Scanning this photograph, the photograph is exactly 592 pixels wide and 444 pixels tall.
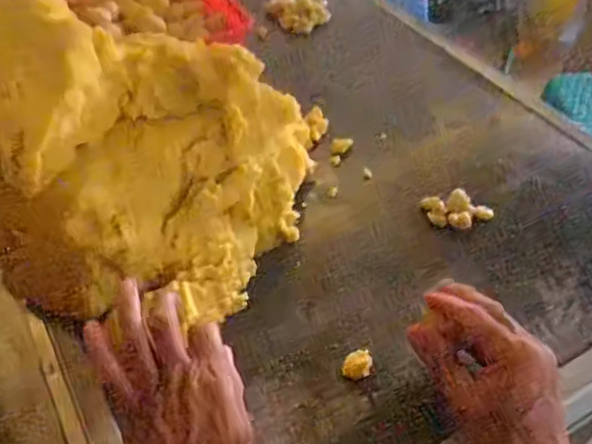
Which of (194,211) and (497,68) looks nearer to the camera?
(194,211)

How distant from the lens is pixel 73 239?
1.529 ft

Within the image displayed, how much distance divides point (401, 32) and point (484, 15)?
126.9 centimetres

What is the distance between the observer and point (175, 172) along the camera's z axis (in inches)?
20.03

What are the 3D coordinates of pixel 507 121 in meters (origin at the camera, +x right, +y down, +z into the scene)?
(0.248, -0.118, 0.701)

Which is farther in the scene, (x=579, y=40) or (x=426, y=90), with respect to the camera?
(x=579, y=40)

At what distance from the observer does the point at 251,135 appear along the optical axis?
1.757ft

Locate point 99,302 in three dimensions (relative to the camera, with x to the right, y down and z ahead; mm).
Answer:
(-158, 64, 480)

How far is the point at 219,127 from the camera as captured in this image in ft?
1.70

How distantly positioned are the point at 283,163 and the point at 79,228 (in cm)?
21.7

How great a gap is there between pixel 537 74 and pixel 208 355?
1745 mm

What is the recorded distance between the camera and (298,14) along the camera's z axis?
0.85 metres

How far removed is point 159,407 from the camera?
409mm

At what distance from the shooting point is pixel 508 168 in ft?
2.08

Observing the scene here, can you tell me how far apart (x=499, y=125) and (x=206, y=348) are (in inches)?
18.05

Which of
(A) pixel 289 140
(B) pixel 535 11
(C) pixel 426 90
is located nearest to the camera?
(A) pixel 289 140

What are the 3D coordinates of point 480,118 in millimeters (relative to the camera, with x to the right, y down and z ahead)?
(225, -126, 730)

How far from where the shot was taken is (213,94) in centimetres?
51.2

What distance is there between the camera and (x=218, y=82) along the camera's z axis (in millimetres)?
512

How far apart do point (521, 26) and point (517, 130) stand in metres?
1.38

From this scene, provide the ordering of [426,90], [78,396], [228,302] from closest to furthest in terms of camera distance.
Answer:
[78,396] < [228,302] < [426,90]

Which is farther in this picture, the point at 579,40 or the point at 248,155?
the point at 579,40

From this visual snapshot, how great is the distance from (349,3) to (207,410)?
0.72m
